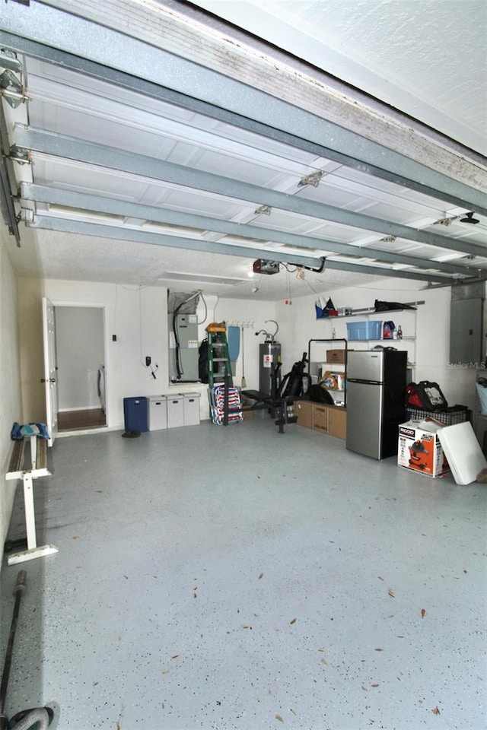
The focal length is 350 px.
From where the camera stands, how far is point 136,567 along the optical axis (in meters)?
2.37

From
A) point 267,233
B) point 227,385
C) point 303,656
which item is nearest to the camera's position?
point 303,656

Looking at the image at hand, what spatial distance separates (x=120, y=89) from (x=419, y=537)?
3329 mm

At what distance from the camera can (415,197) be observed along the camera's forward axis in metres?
2.20

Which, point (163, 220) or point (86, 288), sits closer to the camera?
point (163, 220)

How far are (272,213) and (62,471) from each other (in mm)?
3725

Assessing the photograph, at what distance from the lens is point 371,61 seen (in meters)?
1.12

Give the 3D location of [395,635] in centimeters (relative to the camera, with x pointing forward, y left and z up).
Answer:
(182, -79, -142)

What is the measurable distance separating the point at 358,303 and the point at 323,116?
16.0 feet

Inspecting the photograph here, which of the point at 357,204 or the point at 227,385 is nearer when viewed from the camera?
the point at 357,204

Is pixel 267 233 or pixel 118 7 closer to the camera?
pixel 118 7

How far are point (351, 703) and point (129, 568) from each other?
4.98 feet

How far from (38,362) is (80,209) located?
3.77 m

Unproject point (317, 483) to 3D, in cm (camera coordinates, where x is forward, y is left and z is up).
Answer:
(378, -81, -129)

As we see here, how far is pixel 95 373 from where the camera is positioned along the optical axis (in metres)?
7.82

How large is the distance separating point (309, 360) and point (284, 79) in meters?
5.86

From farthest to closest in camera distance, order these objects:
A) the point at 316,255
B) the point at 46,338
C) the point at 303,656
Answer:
the point at 46,338 → the point at 316,255 → the point at 303,656

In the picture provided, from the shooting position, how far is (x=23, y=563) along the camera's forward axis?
95.0 inches

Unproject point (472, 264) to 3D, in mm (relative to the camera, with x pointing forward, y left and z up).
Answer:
(4090, -2699, 1186)

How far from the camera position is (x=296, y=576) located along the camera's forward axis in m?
2.28

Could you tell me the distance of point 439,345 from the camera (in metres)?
4.80

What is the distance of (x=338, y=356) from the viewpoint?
6121 millimetres

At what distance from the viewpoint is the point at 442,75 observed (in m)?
1.19
